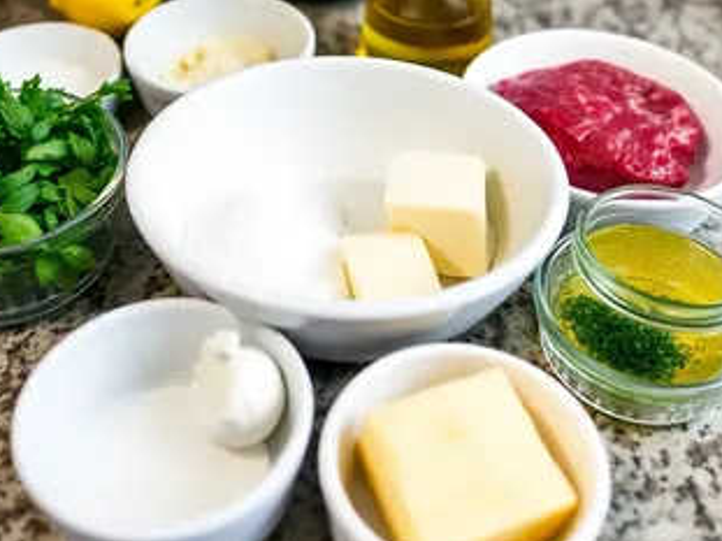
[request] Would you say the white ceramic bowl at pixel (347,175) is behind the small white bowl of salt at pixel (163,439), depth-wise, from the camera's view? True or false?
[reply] True.
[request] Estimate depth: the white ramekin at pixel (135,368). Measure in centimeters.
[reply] About 66.6 cm.
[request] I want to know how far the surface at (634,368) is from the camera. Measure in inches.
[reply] The surface at (634,368) sits about 26.3 in away.
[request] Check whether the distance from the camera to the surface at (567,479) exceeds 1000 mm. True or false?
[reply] False.
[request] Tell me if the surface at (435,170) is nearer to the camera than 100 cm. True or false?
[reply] True.
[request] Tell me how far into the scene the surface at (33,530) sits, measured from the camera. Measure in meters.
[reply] 0.639 m.
